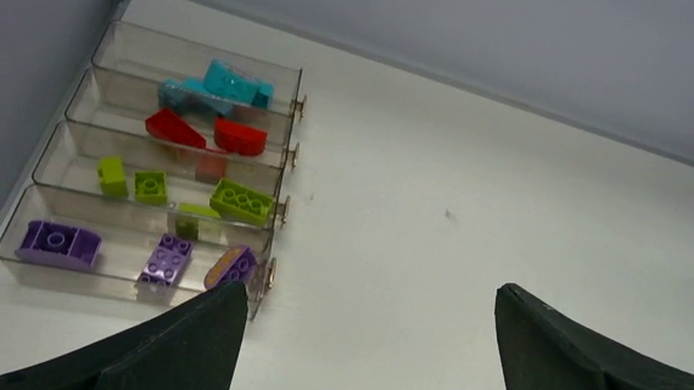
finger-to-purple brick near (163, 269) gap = 38.9cm
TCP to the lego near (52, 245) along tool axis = 18.5cm
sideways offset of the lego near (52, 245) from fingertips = Left by 29.9cm
